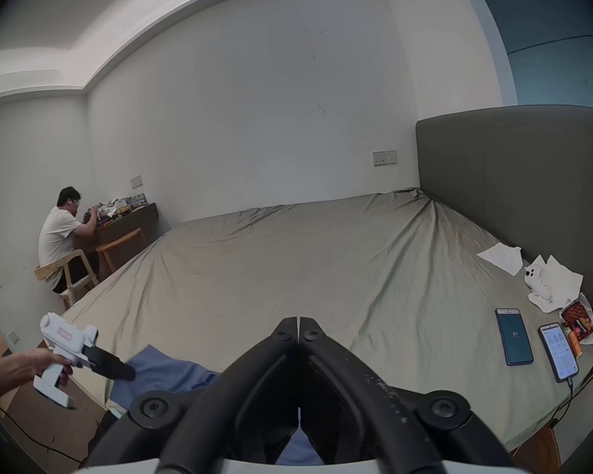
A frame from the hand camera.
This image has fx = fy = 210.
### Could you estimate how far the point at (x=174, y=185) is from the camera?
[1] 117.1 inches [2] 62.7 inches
2

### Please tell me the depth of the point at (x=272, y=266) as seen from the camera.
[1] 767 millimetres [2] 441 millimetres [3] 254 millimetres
1

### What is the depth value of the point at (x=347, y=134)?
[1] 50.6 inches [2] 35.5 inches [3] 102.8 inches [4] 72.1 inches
1

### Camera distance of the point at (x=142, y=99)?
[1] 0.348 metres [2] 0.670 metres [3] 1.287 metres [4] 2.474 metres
3

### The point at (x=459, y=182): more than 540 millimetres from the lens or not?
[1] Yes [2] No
1

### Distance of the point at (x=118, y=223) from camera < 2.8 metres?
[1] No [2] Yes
2

